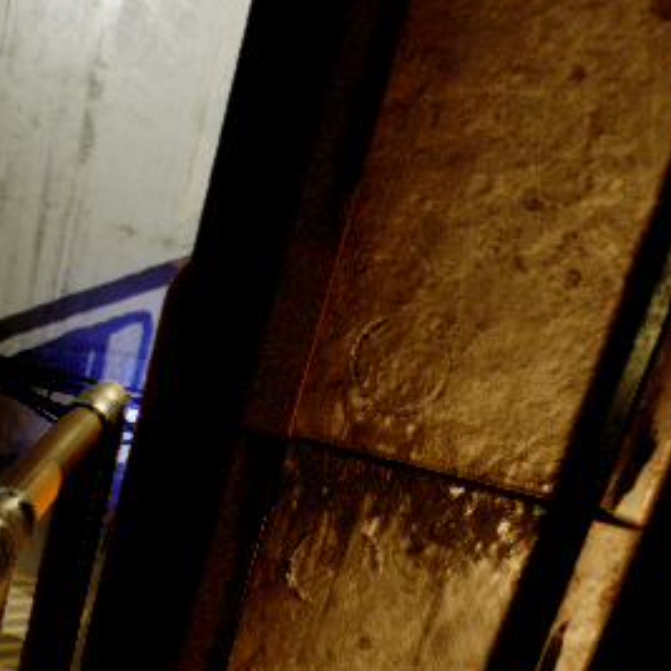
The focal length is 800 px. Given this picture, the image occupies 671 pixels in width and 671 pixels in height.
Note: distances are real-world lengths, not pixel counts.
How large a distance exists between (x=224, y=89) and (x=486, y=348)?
15.6ft

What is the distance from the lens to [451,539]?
1112 mm

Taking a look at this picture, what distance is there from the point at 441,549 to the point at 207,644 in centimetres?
35

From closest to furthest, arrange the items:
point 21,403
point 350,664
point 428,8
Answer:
point 428,8, point 350,664, point 21,403

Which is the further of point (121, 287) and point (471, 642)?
point (121, 287)

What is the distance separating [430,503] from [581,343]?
294 millimetres

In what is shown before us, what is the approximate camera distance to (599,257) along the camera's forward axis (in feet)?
3.57

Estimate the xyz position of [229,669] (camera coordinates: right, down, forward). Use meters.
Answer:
(-0.15, 0.49, 1.10)

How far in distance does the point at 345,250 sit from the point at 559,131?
30 cm

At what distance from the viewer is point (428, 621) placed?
3.69ft

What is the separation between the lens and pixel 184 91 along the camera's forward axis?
5.31 meters

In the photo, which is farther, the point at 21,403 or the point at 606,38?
the point at 21,403

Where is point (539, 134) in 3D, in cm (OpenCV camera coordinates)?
(25, -24, 106)

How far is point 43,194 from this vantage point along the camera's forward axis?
4867 mm

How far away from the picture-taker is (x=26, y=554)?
3.72 meters

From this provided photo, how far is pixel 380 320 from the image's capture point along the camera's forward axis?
1.07 metres

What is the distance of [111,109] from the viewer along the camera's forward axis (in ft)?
16.5

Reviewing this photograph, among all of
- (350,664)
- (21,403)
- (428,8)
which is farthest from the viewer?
(21,403)

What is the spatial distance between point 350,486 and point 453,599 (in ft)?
0.76

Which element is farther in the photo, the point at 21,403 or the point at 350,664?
the point at 21,403

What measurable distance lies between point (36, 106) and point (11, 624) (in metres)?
2.98

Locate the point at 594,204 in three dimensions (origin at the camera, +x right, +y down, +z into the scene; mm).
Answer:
(327, -157, 1079)

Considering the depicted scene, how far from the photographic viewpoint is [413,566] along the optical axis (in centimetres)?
111
